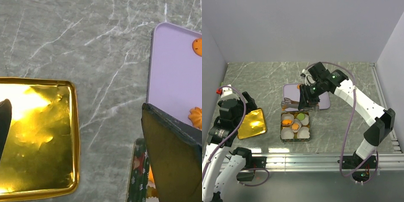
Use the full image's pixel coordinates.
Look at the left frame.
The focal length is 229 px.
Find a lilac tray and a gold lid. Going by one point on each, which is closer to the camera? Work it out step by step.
Lilac tray: pixel (178, 73), depth ≈ 46.1 cm
Gold lid: pixel (16, 137), depth ≈ 34.7 cm
Compare the depths: 34.7 < 46.1
Answer: gold lid
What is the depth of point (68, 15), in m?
0.433
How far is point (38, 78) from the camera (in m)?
0.384
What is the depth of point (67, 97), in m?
0.381
